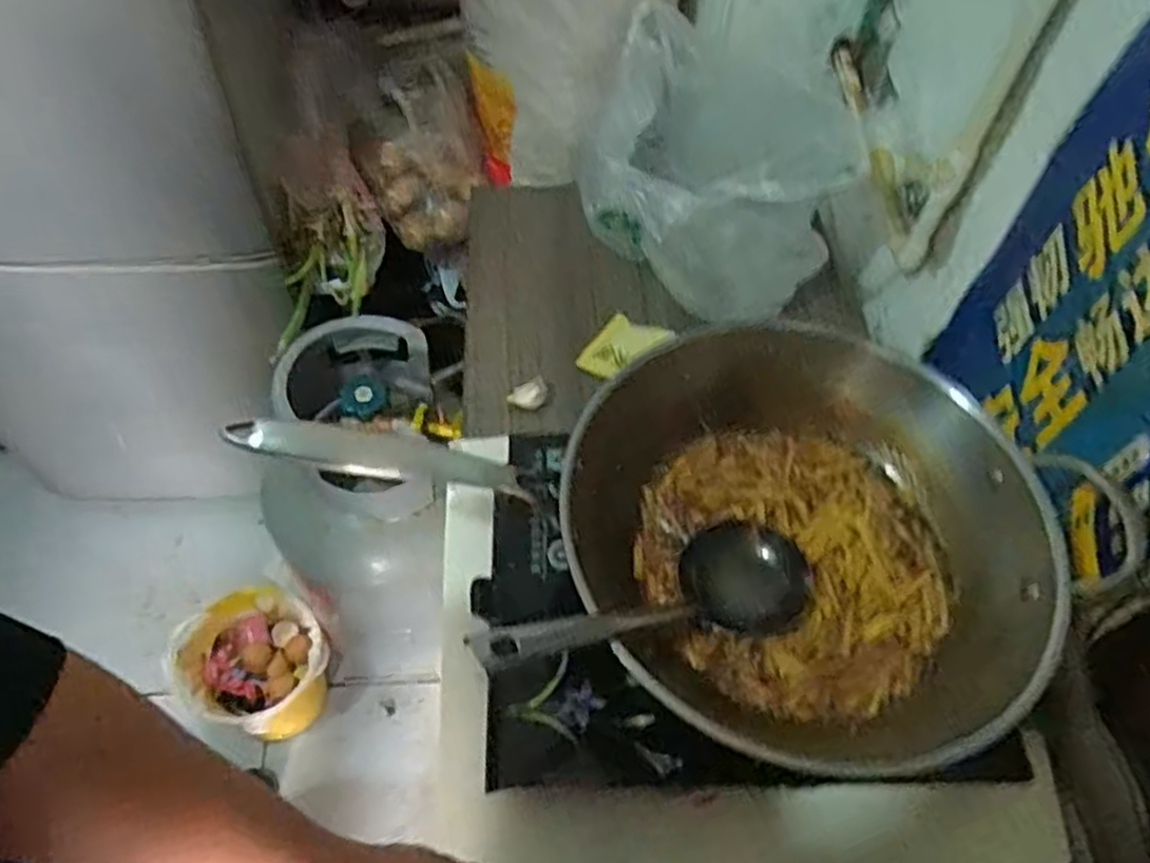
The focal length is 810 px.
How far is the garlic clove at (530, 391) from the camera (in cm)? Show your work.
Edges: (509, 404), (547, 385)
Actual span ≈ 4.4 cm
Apparent span = sqrt((547 - 509)^2 + (404 - 385)^2) = 42 px
Depth = focal length * actual span / apparent span = 810 * 4.4 / 42 = 84.9 cm
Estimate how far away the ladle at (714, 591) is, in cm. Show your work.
Edges: (462, 640), (810, 594)
Actual span ≈ 23.1 cm
Apparent span = sqrt((810 - 462)^2 + (640 - 594)^2) = 351 px
Depth = focal length * actual span / apparent span = 810 * 23.1 / 351 = 53.3 cm
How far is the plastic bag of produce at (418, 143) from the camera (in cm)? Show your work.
Edges: (424, 61), (424, 254)
Actual span ≈ 26.8 cm
Apparent span = 254 - 61 = 193 px
Depth = focal length * actual span / apparent span = 810 * 26.8 / 193 = 112.5 cm
